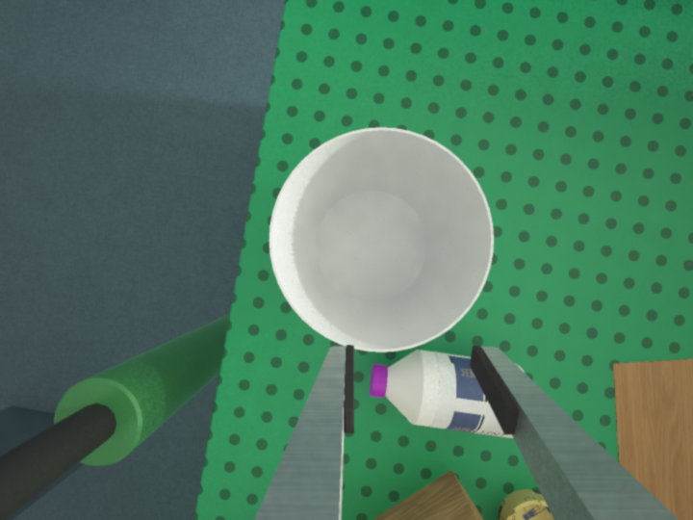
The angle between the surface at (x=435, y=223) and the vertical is 20 degrees.
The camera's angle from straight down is 0 degrees.
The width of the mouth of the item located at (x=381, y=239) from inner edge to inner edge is 16.2 cm.
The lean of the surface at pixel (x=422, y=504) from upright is 0 degrees.
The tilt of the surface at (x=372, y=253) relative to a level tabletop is 0 degrees.
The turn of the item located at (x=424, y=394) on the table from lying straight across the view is 8 degrees.
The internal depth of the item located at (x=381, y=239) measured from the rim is 11.0 cm.
